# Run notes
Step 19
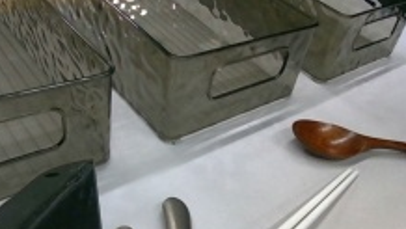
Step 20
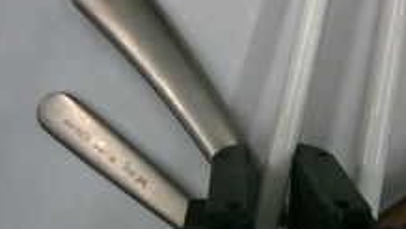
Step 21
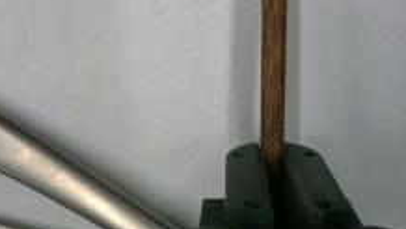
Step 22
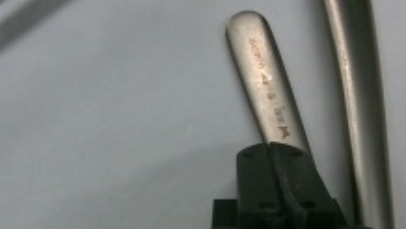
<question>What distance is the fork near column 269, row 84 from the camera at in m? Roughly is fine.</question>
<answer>0.11 m.</answer>
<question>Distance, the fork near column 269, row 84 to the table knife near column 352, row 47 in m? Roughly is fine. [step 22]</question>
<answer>0.03 m.</answer>
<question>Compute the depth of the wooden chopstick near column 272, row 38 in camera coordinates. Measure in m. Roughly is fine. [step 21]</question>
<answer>0.11 m.</answer>
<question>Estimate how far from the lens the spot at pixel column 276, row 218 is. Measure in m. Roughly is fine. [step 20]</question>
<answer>0.09 m.</answer>
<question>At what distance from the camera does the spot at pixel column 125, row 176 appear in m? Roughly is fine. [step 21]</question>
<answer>0.12 m.</answer>
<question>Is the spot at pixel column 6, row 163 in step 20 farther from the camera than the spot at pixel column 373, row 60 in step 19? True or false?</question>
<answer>False.</answer>
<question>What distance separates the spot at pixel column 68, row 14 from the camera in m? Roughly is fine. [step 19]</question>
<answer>0.39 m.</answer>
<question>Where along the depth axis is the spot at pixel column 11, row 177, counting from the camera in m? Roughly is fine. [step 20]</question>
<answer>0.12 m.</answer>
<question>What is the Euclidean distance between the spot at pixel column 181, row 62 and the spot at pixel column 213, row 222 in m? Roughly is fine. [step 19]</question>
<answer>0.11 m.</answer>
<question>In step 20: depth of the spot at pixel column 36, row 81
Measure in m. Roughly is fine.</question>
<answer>0.12 m.</answer>
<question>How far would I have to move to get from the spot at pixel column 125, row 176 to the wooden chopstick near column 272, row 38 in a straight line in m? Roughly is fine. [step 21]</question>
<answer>0.06 m.</answer>
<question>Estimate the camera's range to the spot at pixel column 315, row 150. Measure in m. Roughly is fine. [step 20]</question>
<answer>0.09 m.</answer>
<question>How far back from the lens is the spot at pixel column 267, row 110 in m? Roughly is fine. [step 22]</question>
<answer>0.10 m.</answer>
